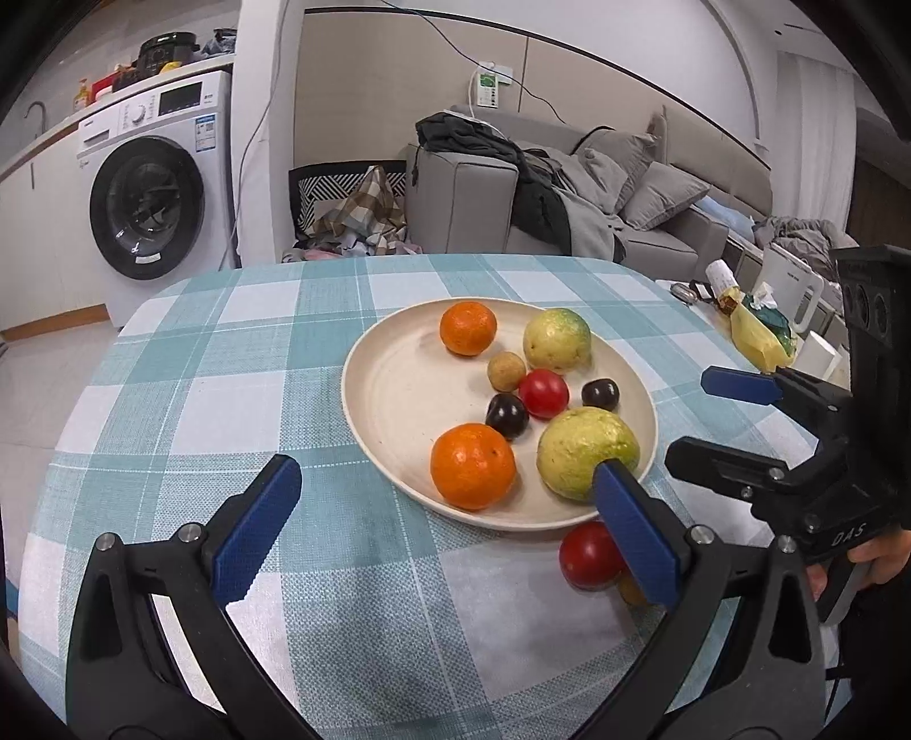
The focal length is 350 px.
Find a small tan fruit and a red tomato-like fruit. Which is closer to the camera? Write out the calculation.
Small tan fruit: at (504, 368), depth ≈ 21.6 cm
Red tomato-like fruit: at (590, 553), depth ≈ 12.1 cm
Comparison: 12.1 < 21.6
Answer: red tomato-like fruit
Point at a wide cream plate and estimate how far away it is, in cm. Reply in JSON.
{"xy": [406, 389], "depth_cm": 22.3}
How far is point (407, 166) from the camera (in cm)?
136.2
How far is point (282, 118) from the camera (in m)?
0.921
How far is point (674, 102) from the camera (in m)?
1.331
